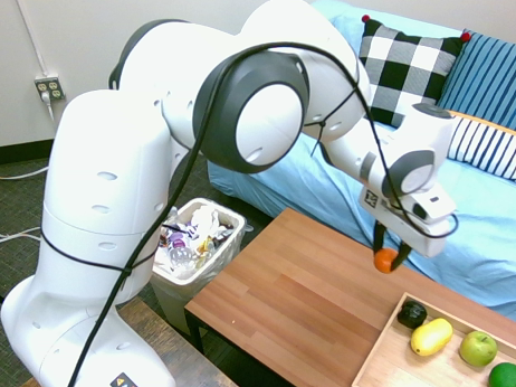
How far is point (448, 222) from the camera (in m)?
0.792
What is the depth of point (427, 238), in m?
0.795
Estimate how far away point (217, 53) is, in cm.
38.0
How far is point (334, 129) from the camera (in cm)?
52.3
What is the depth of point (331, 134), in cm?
53.4
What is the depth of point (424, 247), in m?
0.811
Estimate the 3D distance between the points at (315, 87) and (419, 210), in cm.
40.6
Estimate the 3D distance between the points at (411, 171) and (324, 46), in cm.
31.0
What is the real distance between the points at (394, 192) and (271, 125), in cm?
40.1
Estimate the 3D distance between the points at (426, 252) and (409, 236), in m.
0.045
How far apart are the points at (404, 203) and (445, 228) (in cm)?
8.4
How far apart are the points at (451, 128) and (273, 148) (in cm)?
47.1
